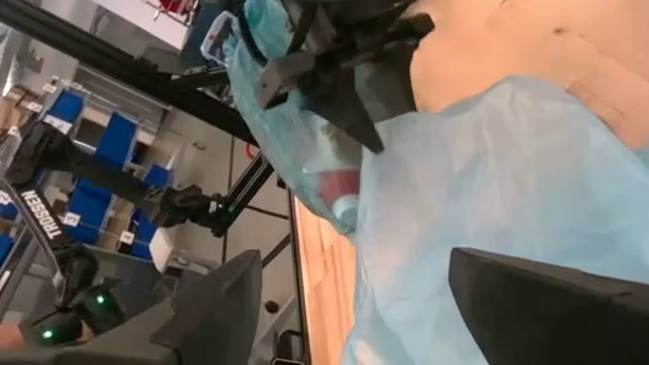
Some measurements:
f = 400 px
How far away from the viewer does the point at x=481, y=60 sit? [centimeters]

Depth: 42.0cm.

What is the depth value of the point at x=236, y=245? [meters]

Somewhere near 2.855m.

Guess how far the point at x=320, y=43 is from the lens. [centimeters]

Roughly 31.2cm from the viewpoint.

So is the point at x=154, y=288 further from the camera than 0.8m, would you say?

Yes

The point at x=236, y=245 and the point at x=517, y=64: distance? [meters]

Roughly 2.677m.

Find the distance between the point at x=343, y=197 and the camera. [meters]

Around 0.431m.

